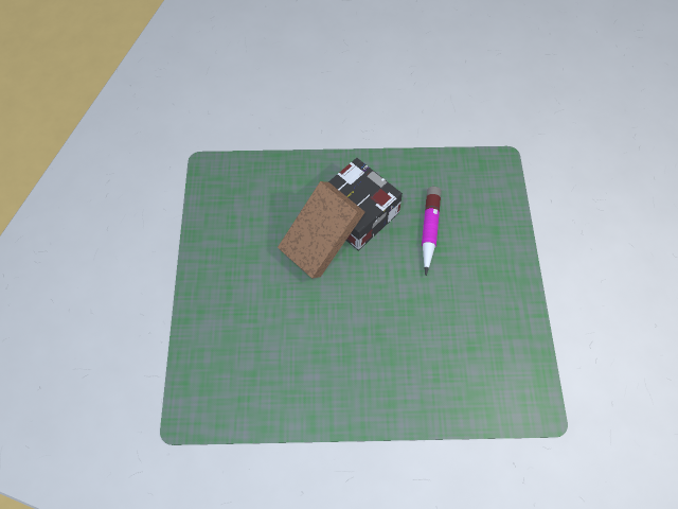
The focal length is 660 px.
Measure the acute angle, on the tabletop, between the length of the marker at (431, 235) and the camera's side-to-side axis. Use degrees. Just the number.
82
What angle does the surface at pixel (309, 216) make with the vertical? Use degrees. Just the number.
51
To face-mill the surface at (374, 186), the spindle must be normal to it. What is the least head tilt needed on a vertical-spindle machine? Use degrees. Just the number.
0
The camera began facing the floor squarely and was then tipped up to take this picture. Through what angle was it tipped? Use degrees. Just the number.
27
